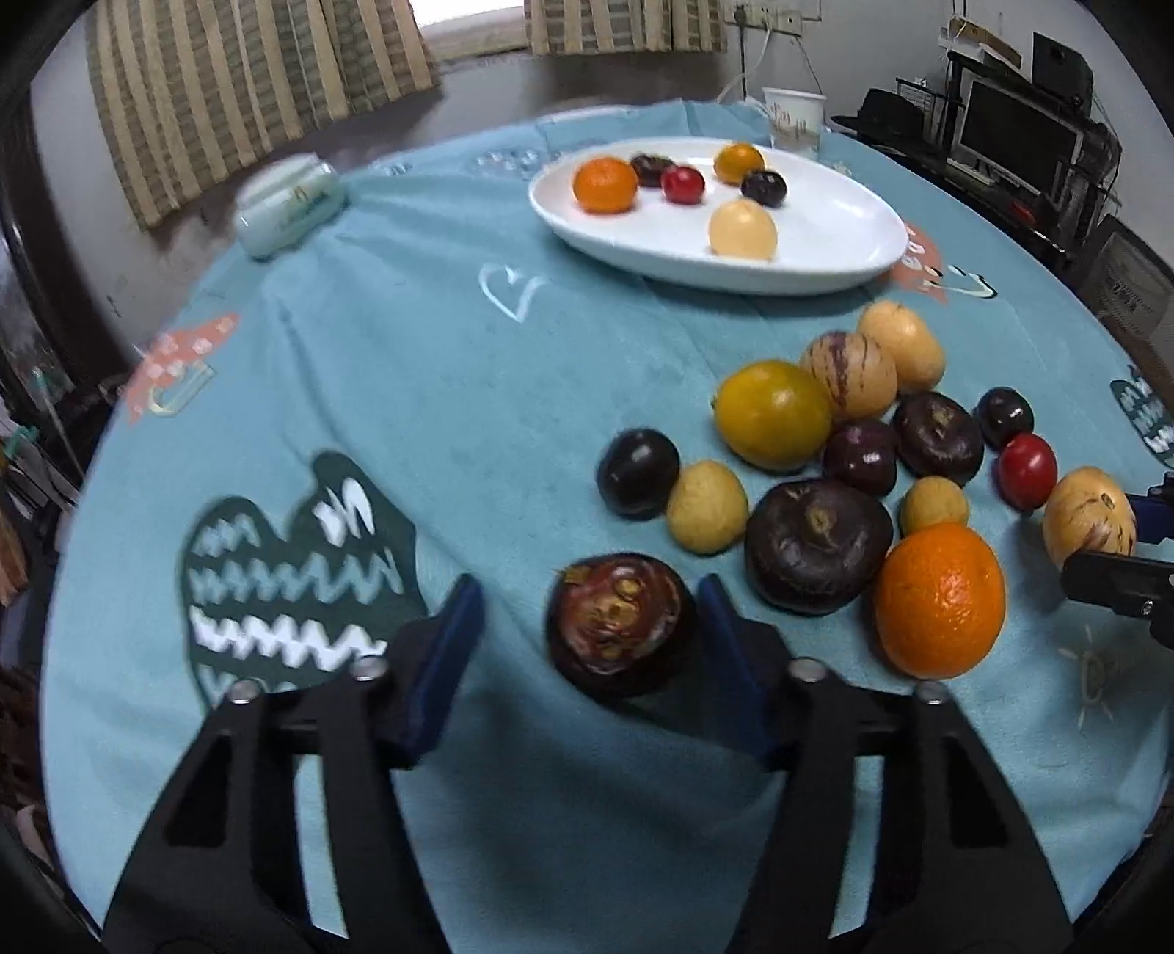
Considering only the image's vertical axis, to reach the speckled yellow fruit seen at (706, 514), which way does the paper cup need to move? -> down
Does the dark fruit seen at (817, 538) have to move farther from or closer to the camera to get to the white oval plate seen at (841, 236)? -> farther
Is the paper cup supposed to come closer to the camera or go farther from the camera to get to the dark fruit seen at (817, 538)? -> closer
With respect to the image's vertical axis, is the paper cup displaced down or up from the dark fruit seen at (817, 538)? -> up
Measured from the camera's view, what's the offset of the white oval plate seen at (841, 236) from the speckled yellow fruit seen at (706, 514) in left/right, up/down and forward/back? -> right by 0.143 m, up by 0.174 m, forward by 0.121 m
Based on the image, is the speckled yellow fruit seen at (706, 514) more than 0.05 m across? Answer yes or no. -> no
